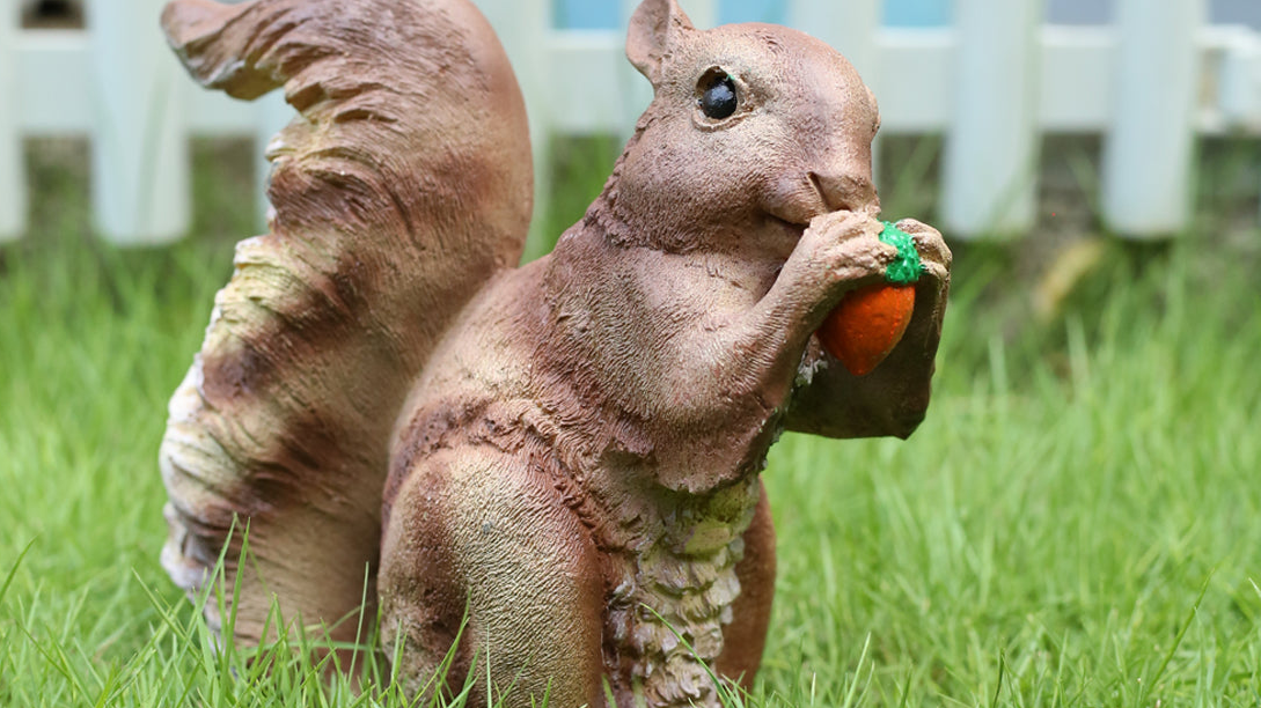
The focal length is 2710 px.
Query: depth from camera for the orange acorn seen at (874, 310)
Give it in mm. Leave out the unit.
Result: 1017
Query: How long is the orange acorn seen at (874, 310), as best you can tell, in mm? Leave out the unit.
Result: 54
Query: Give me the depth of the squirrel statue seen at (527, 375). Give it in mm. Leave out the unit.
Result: 1077
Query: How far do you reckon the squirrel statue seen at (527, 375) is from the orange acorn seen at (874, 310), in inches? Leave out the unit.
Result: 5.8
